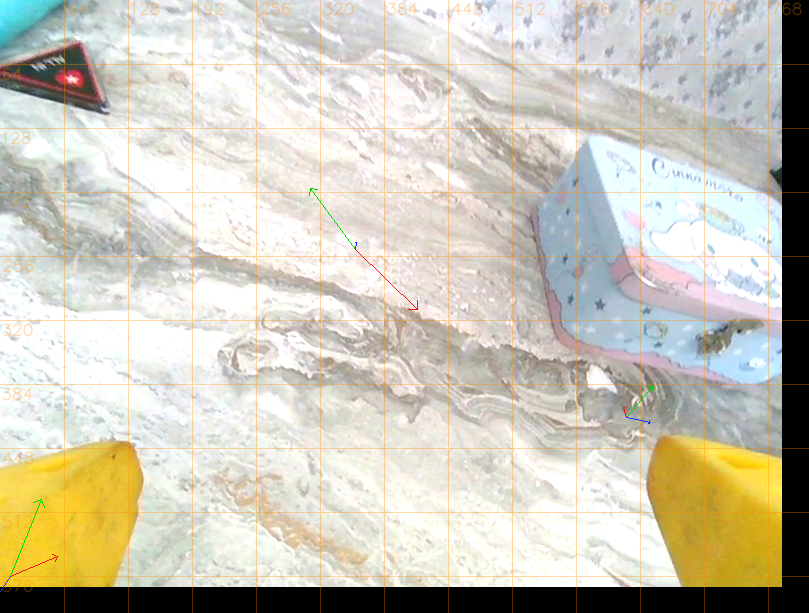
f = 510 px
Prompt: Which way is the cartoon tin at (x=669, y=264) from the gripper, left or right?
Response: right

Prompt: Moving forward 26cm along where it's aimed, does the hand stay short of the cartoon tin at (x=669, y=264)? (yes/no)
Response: No.

